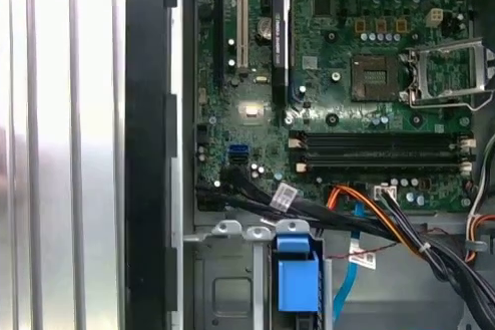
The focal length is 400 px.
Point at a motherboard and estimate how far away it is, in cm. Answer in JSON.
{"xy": [334, 79], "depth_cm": 34.8}
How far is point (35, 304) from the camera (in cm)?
36.2
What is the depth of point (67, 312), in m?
0.362
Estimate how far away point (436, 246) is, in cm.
29.7
